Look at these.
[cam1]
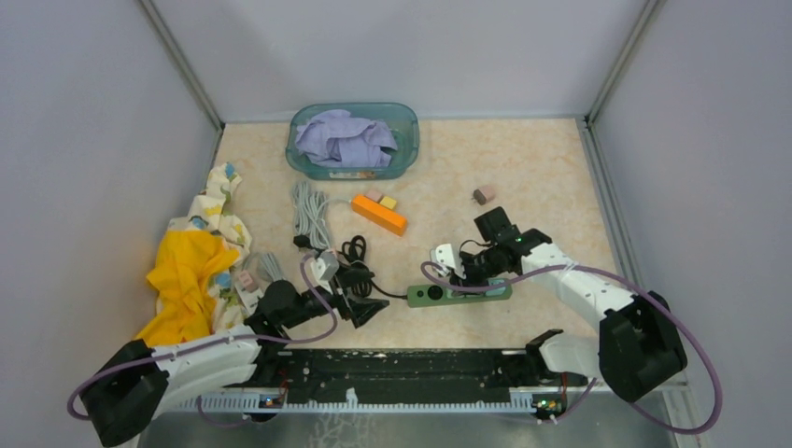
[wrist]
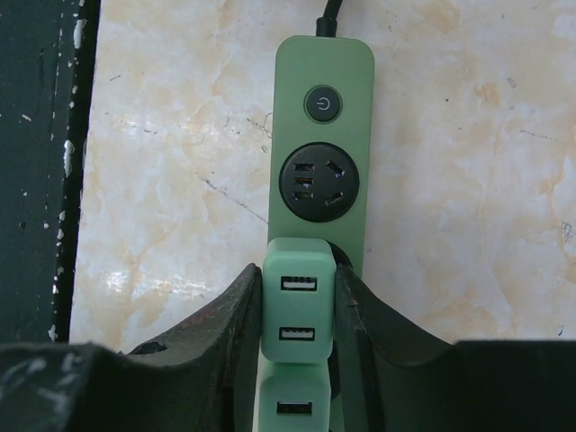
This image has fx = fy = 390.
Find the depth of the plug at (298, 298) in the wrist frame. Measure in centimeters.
roughly 13.2 cm
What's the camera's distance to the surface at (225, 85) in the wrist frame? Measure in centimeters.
roughly 20.6 cm
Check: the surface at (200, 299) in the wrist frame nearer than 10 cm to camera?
nope
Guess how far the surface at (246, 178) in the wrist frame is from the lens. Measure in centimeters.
roughly 20.9 cm
